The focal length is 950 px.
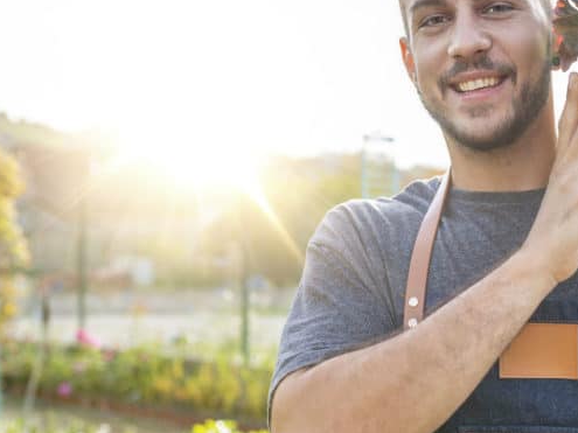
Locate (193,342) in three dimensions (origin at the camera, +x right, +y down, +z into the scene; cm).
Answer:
(-115, 152, 1178)

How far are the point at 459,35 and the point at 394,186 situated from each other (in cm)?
397

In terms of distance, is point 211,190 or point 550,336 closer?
point 550,336

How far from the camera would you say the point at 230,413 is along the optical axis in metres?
9.39

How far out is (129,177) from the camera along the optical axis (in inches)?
959

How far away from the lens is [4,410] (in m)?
11.0

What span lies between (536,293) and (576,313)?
0.23 m

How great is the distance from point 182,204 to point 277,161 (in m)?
13.8

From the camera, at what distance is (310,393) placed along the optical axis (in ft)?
4.76

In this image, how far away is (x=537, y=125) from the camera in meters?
1.68

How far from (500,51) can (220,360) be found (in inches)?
348

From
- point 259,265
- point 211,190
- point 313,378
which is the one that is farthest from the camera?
point 259,265

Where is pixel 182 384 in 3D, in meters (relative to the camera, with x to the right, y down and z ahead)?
(-1.10, 1.75, 10.22)

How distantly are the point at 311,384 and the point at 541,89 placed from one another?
0.65 meters

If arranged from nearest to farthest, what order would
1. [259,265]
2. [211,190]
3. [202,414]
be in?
[202,414]
[211,190]
[259,265]

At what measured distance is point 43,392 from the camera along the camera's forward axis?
37.2 feet

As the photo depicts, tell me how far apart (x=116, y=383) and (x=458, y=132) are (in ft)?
31.0

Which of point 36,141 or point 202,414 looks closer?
point 202,414

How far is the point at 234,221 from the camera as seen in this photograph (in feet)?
51.5

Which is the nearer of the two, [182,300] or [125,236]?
[182,300]

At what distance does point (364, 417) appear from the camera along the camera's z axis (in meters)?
1.40

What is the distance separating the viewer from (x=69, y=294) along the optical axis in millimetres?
24633

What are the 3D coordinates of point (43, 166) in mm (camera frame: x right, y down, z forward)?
(-7171, -1502, 28725)
